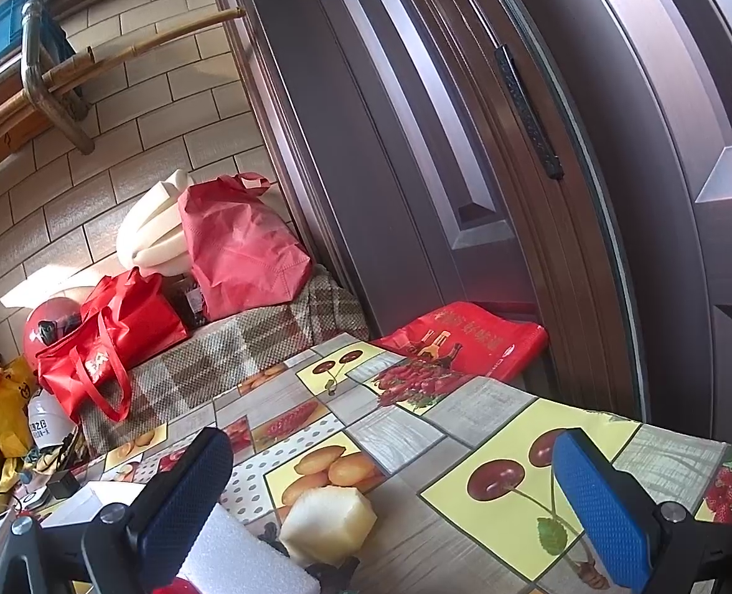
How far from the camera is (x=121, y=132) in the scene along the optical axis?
0.999m

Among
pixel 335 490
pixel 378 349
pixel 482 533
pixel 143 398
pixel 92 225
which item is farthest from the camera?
pixel 92 225

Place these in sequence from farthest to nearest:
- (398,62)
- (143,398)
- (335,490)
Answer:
(143,398) > (398,62) > (335,490)

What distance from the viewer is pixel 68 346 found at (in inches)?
27.50

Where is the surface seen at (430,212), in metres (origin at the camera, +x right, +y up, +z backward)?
(0.139, 0.187, -0.823)

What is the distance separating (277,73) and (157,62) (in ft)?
2.088

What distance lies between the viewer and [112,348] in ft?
2.247

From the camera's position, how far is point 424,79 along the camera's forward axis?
2.074ft

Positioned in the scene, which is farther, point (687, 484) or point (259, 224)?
point (259, 224)

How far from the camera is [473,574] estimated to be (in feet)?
0.516

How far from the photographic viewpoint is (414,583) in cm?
16.8

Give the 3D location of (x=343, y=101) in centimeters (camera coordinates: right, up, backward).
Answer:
(-6.0, 47.6, -84.7)

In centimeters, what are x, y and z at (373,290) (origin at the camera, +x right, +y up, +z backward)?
(1.7, 1.4, -87.0)

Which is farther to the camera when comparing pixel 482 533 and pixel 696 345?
pixel 696 345

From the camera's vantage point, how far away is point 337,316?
83.2 centimetres

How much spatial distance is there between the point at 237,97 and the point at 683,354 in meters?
1.353

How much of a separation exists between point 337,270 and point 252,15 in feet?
2.464

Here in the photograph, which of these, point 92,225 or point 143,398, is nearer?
point 143,398

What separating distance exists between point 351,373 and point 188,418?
33.3 centimetres

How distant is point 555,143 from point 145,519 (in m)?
0.383

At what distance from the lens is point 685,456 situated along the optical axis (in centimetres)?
14.6

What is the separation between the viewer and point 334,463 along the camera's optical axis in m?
0.332

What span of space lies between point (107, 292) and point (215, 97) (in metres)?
0.739
